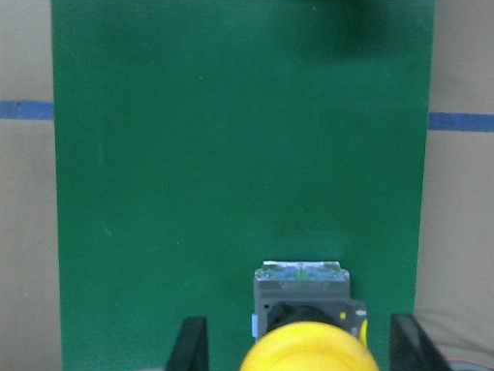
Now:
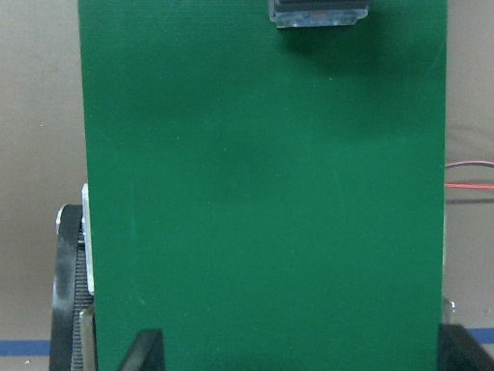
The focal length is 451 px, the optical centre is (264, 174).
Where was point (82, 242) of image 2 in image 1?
out of view
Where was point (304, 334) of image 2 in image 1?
out of view
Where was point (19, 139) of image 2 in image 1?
[4, 304]
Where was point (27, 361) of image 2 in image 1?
out of view
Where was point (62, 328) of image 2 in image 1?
out of view
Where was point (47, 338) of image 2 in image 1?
out of view
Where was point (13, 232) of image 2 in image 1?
out of view
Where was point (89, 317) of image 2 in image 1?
out of view
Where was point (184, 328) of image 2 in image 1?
out of view
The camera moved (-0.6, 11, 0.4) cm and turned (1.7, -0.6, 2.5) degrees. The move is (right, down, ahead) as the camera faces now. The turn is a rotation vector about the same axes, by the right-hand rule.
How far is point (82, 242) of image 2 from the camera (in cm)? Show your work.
Match in image 1: out of view, so can't triangulate
Depth by eye ≈ 21.6 cm
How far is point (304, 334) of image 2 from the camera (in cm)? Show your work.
Match in image 1: out of view, so can't triangulate
Depth by eye ≈ 19.5 cm
